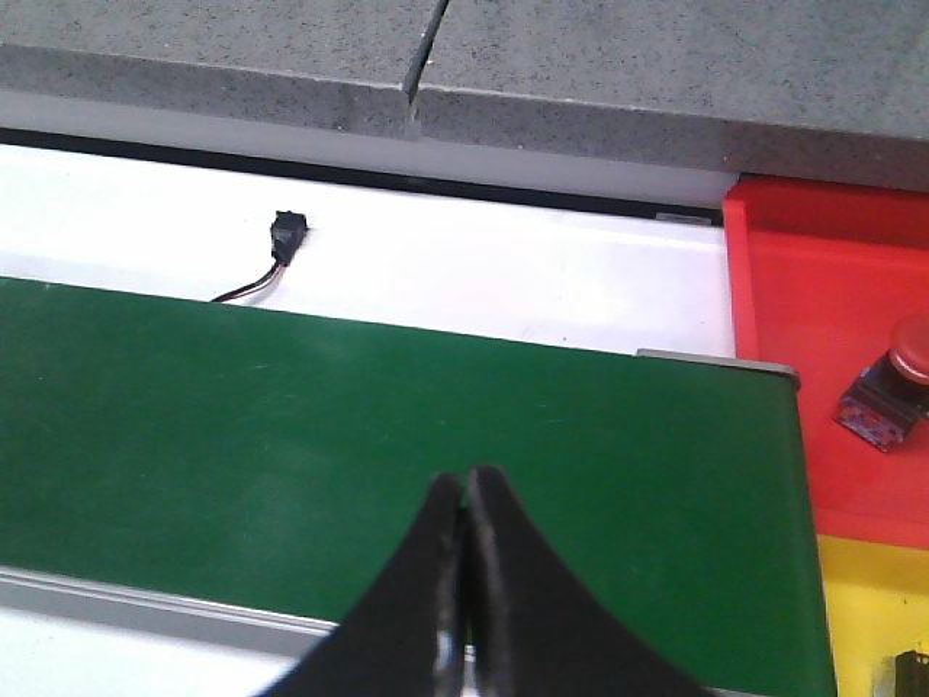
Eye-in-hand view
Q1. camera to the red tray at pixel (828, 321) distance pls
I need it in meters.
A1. 0.460 m

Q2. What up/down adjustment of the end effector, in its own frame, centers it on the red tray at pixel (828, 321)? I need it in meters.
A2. Down by 0.085 m

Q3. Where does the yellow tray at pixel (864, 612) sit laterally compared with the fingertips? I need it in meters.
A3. Right by 0.192 m

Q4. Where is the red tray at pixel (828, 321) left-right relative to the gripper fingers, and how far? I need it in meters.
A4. Right by 0.230 m

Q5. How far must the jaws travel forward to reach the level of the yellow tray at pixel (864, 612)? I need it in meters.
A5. 0.184 m

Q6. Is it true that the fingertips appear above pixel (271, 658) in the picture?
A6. Yes

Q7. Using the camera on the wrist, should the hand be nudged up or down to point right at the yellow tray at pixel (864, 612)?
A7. Down

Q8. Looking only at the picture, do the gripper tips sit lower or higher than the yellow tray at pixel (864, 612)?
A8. Higher

